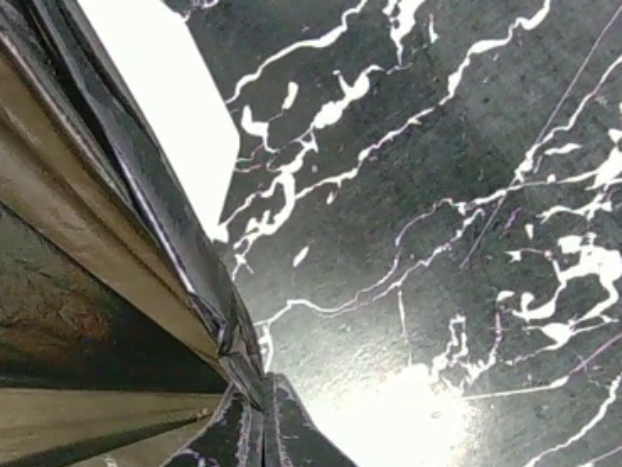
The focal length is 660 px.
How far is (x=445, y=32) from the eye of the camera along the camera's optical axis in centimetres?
27.4

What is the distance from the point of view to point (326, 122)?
28.8cm

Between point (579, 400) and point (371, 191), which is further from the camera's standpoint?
point (371, 191)

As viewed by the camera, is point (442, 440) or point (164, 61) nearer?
point (442, 440)

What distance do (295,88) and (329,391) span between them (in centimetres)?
13.2

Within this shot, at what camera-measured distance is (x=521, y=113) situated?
0.26m

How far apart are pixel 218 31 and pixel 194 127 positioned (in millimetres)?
43

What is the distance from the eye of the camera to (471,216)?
26.9 cm

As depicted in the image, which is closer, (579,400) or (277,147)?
(579,400)

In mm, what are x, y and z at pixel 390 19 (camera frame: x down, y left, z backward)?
(-86, -32, -281)

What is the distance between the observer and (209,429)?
105 millimetres

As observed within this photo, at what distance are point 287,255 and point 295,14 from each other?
0.10m

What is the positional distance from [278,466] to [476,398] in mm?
193

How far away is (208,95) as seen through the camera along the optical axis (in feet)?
1.00

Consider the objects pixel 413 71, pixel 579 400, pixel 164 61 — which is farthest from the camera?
pixel 164 61

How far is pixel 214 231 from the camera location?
303 mm

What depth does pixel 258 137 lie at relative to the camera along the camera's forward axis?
29.7 centimetres

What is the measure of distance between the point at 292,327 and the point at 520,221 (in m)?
0.10

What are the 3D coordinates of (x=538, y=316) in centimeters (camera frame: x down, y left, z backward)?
(3.2, -8.8, -25.9)

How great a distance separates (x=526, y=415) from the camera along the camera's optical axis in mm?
259

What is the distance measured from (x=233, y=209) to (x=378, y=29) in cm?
9.7

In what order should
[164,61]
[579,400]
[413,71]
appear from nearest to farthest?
[579,400], [413,71], [164,61]

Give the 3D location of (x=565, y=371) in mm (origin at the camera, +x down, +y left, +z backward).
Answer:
(54, -98, -256)
